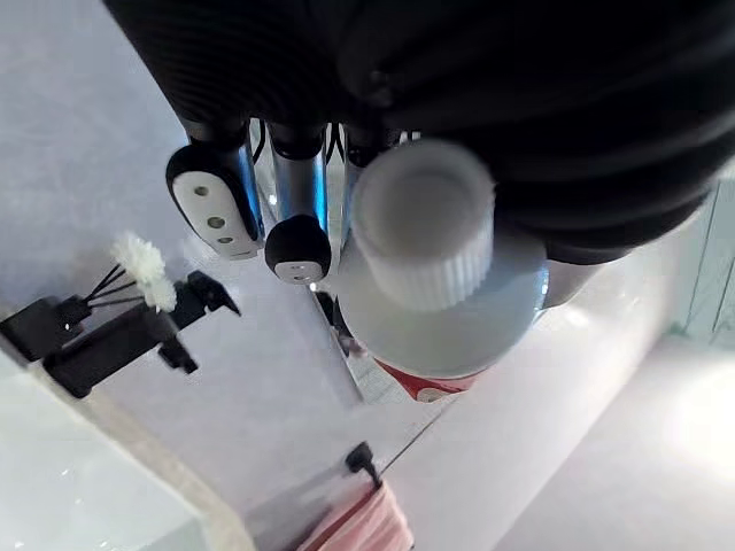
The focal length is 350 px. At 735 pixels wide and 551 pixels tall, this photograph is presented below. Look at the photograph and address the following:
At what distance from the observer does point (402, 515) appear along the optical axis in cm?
78.5

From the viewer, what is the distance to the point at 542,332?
1003mm

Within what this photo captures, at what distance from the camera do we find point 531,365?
1.022 m

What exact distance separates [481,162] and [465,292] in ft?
0.084

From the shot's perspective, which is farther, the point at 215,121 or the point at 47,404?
the point at 47,404

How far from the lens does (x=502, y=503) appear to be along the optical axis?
1179 millimetres

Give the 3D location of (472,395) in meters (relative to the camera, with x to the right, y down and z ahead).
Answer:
(0.244, 0.284, 0.899)

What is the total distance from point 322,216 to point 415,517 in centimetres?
100.0

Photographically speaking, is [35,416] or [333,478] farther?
[333,478]

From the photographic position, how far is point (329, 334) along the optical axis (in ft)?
1.908

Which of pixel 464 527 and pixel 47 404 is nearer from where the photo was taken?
pixel 47 404

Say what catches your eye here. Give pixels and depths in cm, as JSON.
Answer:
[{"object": "white ribbed cap", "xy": [423, 224], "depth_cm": 5.7}]

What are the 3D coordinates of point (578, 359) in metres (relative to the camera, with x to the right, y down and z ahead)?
(0.685, 0.254, 1.194)

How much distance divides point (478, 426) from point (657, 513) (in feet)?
2.213

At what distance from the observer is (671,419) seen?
127.4 centimetres

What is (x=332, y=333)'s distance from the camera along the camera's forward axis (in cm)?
58.6

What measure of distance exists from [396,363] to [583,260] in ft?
0.153

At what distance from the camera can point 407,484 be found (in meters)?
0.843
